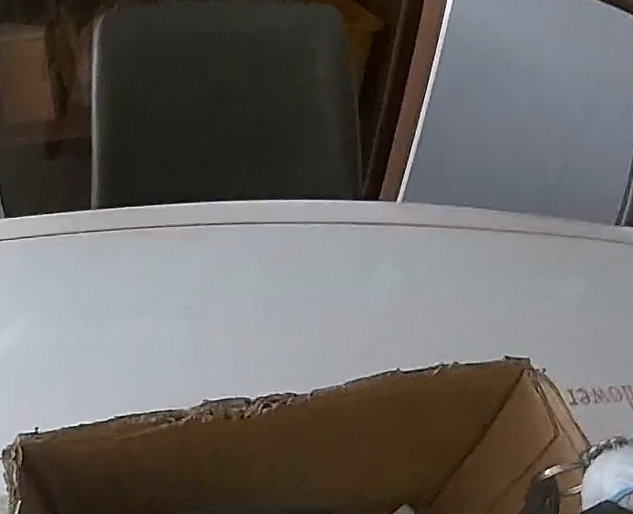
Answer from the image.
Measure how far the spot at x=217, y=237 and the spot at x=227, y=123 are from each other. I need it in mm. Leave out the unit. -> 335
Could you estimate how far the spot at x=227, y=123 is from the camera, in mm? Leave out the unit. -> 802
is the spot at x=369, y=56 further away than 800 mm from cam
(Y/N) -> Y.
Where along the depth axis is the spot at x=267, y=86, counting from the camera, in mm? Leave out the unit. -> 803
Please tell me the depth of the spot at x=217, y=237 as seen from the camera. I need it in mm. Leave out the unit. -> 520
